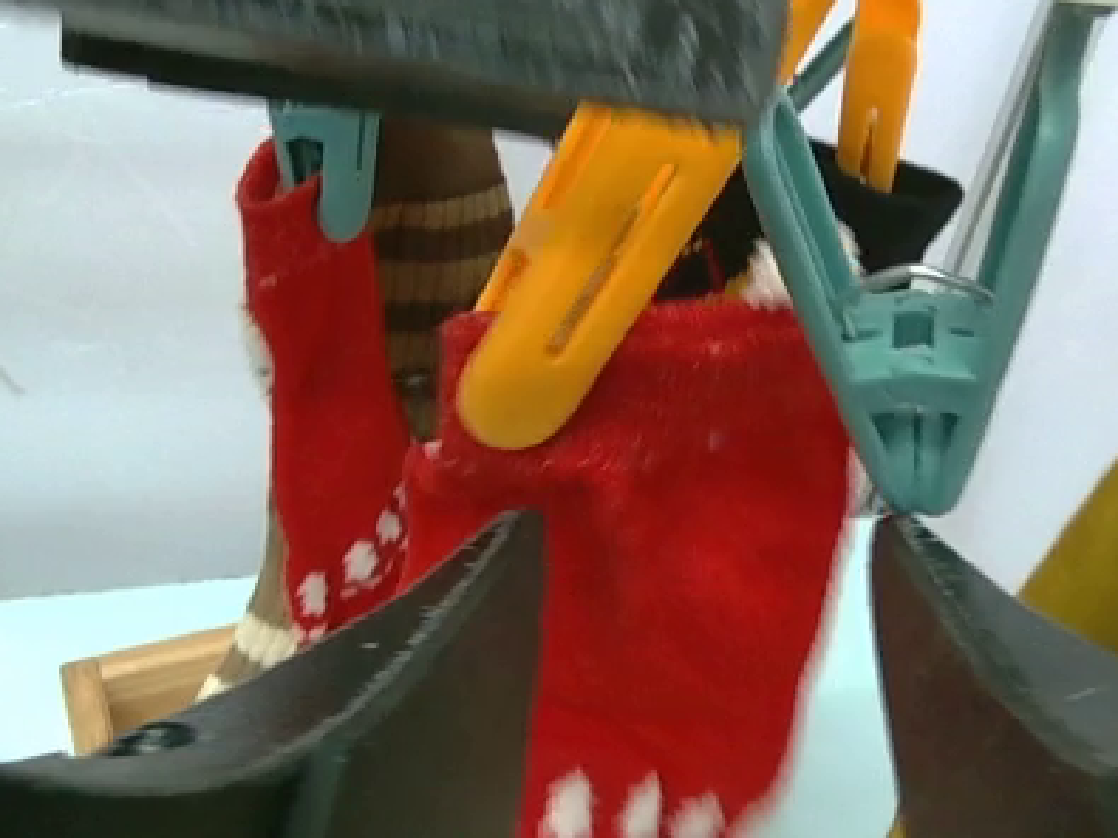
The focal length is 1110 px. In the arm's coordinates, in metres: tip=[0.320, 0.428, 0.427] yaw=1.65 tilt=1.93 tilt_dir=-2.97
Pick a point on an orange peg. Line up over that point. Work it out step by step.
Orange peg: at (604, 261)
Going straight down, the gripper lands at: (706, 536)
Error right in the picture ≈ -0.021 m
Error up in the picture ≈ 0.029 m
Picture right, in the arm's axes = (cos(yaw), sin(yaw)) = (cos(1.65), sin(1.65)) = (-0.079, 0.997)
Picture up, in the arm's axes = (-sin(yaw), cos(yaw)) = (-0.997, -0.079)
Move = error right × picture right + error up × picture up = -0.021 × (-0.079, 0.997) + 0.029 × (-0.997, -0.079) = (-0.027, -0.023) m
Goal = tip + move = (0.320, 0.428) + (-0.027, -0.023) = (0.293, 0.405) m
Length of the move = √((-0.027)² + (-0.023)²) = 0.035 m
Lined up before the move (within 0.02 m)? 0.035 ≥ 0.02, so no
